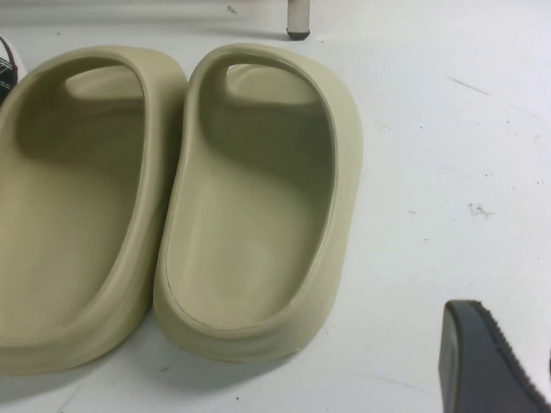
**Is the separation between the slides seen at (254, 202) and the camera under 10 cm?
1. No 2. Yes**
1.

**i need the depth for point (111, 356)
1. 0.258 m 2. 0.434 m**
1.

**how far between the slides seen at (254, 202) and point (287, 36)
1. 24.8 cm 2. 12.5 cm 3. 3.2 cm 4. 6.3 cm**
1.

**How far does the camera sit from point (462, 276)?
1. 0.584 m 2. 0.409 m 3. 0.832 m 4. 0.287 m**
4.

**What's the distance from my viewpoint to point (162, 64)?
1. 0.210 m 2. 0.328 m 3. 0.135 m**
2.

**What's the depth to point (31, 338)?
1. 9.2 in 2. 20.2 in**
1.

